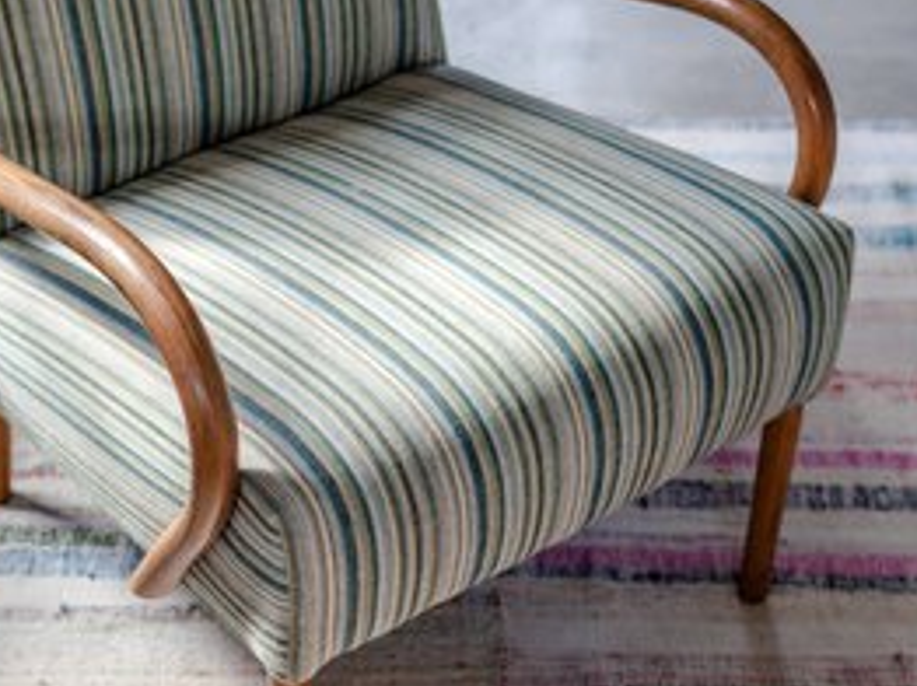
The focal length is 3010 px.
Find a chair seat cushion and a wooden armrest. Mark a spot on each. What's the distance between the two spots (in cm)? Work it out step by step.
Chair seat cushion: at (418, 344), depth ≈ 217.5 cm
Wooden armrest: at (127, 278), depth ≈ 204.8 cm
Gap across the image ≈ 19.9 cm
Depth gap = 217.5 - 204.8 = 12.7 cm
Distance = √(gap across the image² + depth gap²) = √(19.9² + 12.7²) = 23.6 cm
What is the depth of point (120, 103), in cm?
233.2
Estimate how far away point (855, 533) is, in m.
2.70
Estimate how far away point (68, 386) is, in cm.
223.6
